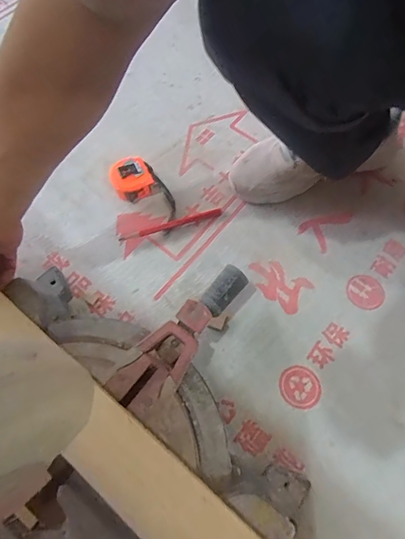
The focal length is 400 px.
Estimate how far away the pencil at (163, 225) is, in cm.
63.6
